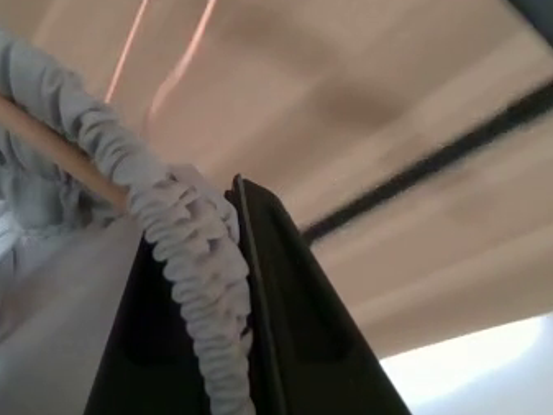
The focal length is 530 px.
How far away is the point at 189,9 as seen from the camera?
65.8 cm

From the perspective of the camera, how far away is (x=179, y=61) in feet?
2.392

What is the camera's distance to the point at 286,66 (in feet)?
2.476

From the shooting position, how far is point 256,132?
872 mm

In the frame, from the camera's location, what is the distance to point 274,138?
898 millimetres

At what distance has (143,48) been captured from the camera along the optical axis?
2.306 feet

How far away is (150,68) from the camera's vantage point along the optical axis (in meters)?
0.735

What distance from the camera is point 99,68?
0.731m
